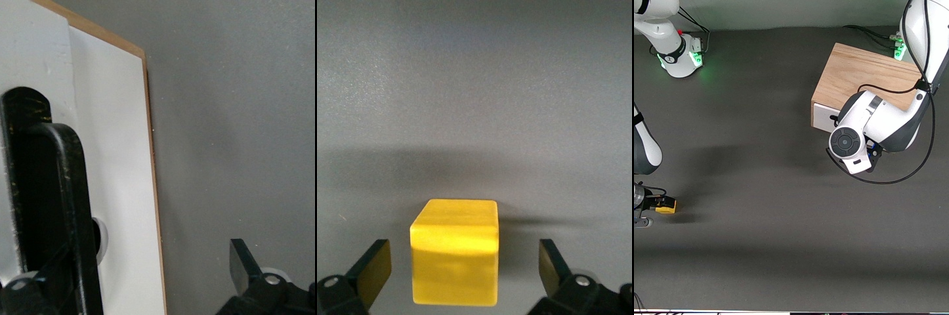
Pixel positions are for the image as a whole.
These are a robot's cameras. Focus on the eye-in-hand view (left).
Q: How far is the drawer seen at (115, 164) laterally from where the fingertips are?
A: Left by 1.4 inches
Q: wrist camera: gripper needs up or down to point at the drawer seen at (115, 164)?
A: Up
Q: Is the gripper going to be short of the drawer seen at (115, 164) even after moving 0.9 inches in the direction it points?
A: Yes
